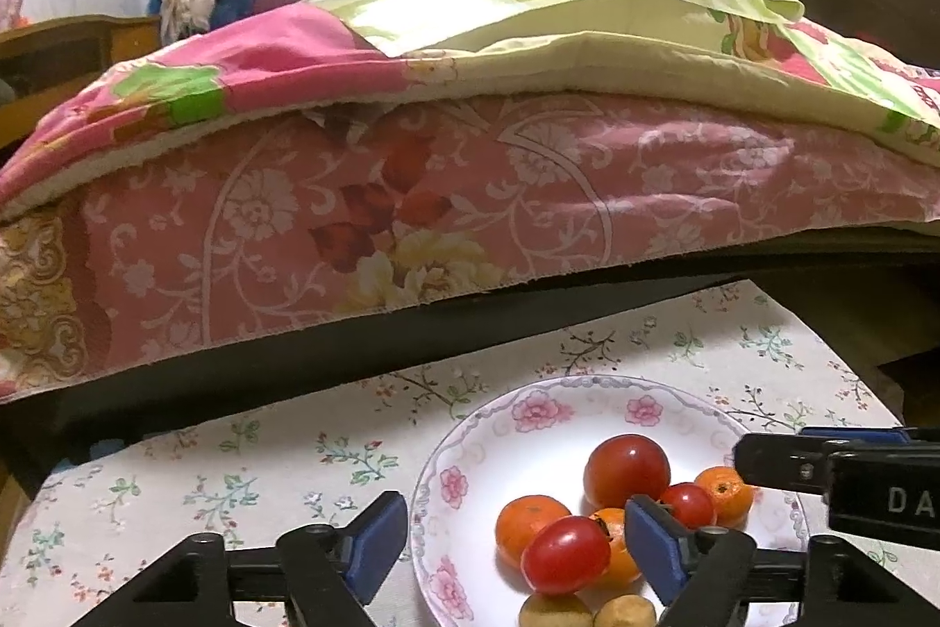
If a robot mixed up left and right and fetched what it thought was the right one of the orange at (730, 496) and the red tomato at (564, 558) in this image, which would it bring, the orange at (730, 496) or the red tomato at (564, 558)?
the red tomato

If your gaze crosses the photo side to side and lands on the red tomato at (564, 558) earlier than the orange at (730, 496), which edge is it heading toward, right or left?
right

